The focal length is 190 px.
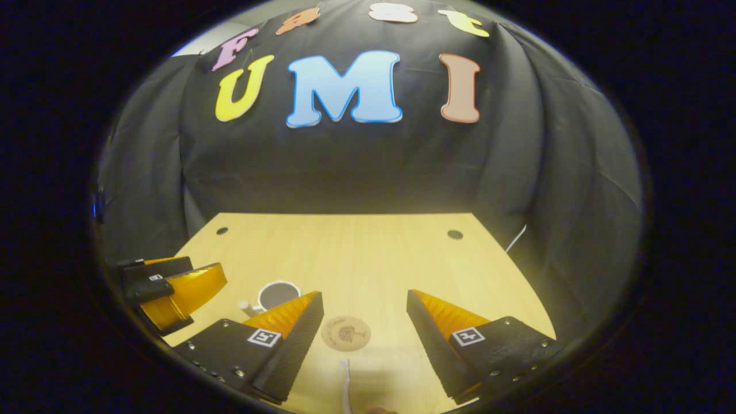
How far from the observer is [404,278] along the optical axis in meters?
0.368

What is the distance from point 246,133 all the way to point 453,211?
0.765 metres

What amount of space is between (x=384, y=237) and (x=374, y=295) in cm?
20.3

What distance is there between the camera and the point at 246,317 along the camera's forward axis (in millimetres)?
270

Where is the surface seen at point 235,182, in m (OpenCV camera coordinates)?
(-0.468, -0.176, 0.563)

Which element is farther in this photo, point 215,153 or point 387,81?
point 215,153

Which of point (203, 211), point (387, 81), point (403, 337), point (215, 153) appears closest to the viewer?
point (403, 337)

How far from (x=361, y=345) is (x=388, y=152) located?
537mm

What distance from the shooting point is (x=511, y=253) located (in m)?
0.538

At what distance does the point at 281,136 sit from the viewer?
471mm

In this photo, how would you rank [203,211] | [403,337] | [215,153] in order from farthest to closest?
[203,211], [215,153], [403,337]

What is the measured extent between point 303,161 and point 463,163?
49.8 centimetres

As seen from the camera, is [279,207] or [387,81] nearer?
[387,81]

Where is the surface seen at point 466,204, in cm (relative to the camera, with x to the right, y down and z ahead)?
(36.5, -8.3, 60.3)

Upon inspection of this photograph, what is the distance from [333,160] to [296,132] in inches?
5.91

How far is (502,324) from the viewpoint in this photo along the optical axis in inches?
2.63

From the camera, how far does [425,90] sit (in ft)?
1.232

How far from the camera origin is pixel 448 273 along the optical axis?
36.1cm

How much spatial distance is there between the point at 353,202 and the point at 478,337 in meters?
0.584

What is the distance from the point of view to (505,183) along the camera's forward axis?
48.0cm

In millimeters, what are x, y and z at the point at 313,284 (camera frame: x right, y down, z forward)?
(-103, 138, 362)

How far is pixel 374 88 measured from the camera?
0.380m
